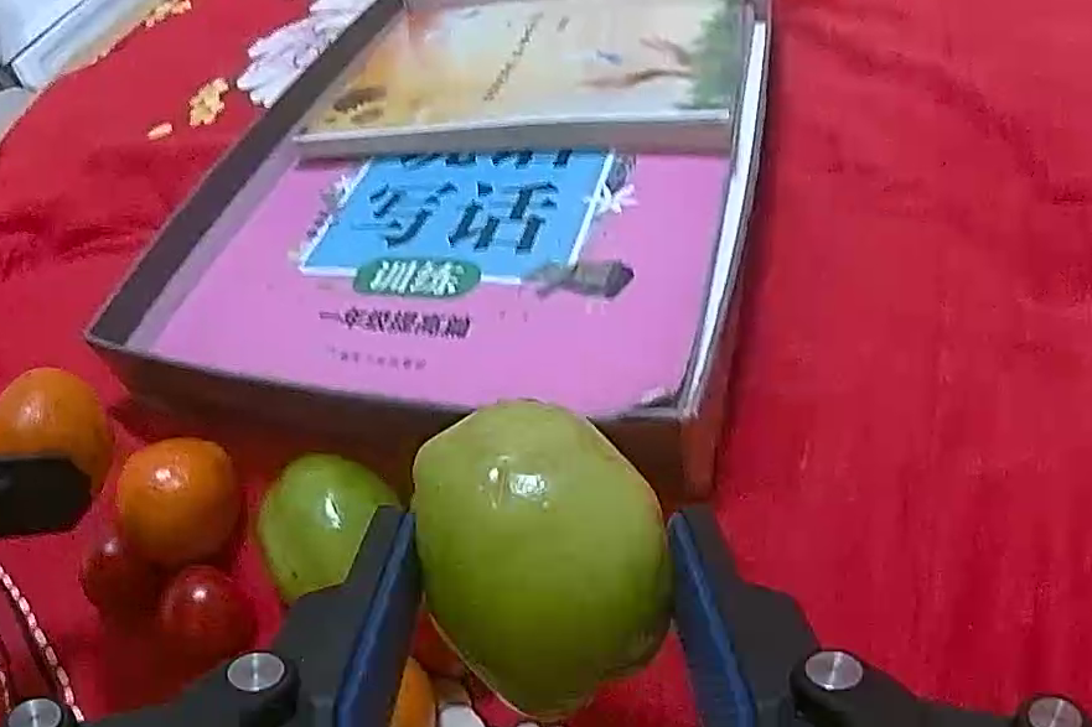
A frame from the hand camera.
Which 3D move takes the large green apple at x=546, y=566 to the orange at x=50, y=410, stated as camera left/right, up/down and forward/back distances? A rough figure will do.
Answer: 12cm to the left / 1cm up / 6cm forward
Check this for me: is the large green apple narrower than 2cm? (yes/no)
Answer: no
